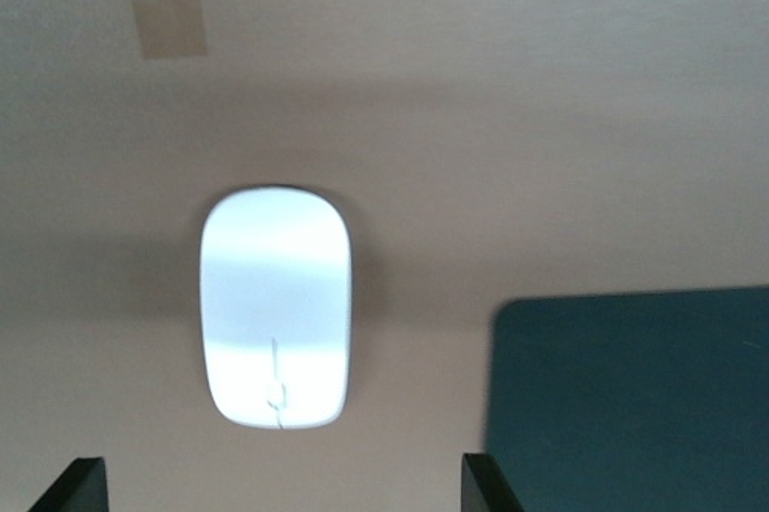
Is 5 centimeters more than the distance from the fingertips to the mouse at pixel x=276, y=334?
=> No
